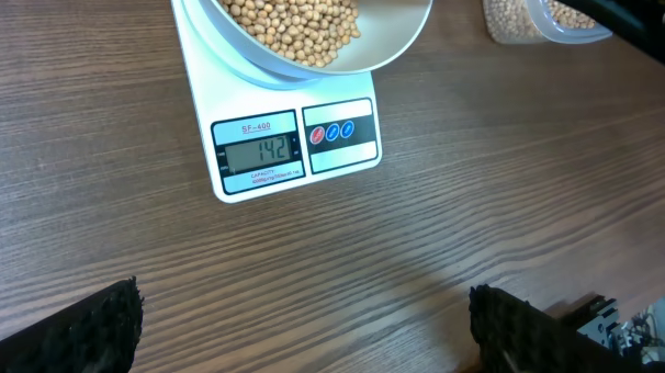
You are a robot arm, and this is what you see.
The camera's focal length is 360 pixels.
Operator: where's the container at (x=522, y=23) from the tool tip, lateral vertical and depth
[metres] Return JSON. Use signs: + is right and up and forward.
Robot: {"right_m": 0.212, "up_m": 0.054, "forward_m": 0.321}
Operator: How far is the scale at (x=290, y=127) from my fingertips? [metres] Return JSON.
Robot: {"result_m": 0.201}
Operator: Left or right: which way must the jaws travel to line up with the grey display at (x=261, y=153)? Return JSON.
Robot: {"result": "left"}
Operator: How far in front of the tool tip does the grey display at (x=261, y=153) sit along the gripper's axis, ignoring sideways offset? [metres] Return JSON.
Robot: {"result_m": 0.184}
